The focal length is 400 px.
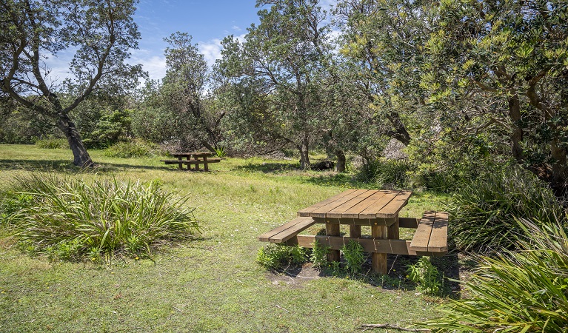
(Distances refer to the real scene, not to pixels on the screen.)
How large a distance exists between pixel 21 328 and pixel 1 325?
0.19 m

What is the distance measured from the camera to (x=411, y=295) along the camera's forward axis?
409cm

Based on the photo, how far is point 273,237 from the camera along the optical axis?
4.48 meters

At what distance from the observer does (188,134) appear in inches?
883

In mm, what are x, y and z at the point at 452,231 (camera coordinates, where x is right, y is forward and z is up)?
(2402, 5652, -936)

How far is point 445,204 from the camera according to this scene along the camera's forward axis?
6418 millimetres

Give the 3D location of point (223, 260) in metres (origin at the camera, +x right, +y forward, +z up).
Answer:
(-0.78, 5.11, -1.21)

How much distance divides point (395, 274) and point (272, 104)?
11127 mm

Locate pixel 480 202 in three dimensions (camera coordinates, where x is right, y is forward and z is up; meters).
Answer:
(2.77, 5.59, -0.51)

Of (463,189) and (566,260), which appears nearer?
(566,260)

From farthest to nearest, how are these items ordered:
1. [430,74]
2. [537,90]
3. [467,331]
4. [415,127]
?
[415,127]
[537,90]
[430,74]
[467,331]

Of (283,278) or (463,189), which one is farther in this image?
(463,189)

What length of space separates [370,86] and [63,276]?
8512 mm

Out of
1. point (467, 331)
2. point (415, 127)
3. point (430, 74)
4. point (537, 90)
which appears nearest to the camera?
point (467, 331)

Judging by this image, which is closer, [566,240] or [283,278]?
[566,240]

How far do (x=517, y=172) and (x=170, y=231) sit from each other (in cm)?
532

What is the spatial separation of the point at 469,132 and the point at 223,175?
10.4 m

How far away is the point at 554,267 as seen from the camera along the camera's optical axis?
9.59 feet

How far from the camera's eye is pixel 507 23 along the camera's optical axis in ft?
15.5

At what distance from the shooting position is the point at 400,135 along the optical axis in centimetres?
1160

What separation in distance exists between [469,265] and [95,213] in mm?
4954

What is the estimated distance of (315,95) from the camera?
45.7 ft

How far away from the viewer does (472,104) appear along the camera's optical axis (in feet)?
17.9
